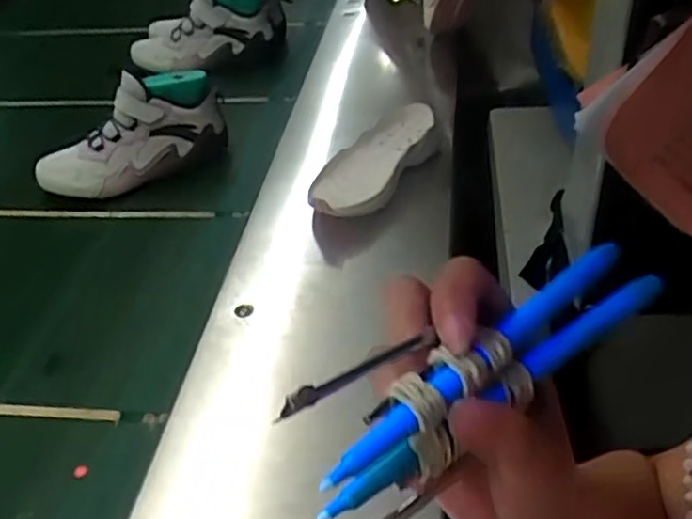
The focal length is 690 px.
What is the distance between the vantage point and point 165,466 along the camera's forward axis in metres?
0.550

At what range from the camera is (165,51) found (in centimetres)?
108.2

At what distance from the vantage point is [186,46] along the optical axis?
3.543 feet

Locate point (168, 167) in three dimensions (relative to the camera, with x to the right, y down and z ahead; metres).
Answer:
(-0.237, -0.122, 0.919)

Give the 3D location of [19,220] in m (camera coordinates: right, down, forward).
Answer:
(-0.399, -0.048, 0.840)

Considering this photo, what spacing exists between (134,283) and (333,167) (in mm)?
285

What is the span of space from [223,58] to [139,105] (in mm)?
331

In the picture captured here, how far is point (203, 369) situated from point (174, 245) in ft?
0.851

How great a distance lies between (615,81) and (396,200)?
346 mm

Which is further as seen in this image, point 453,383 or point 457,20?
point 457,20

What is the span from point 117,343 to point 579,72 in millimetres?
657

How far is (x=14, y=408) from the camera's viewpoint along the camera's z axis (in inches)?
24.84

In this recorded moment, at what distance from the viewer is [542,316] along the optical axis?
10.02 inches

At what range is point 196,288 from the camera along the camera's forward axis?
2.763ft

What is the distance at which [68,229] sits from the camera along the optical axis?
844mm

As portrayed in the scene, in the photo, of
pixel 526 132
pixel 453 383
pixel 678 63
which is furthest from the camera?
pixel 526 132

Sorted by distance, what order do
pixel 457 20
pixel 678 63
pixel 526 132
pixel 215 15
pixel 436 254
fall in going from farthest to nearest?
pixel 457 20 → pixel 215 15 → pixel 526 132 → pixel 436 254 → pixel 678 63

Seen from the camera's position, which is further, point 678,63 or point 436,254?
point 436,254

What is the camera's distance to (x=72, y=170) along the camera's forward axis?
84.2cm

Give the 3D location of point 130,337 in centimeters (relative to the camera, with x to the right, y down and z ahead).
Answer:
(-26.8, 9.6, 85.4)

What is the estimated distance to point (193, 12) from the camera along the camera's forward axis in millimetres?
1007

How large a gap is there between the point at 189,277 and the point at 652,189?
0.536 metres

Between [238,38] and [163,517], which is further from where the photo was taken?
[238,38]
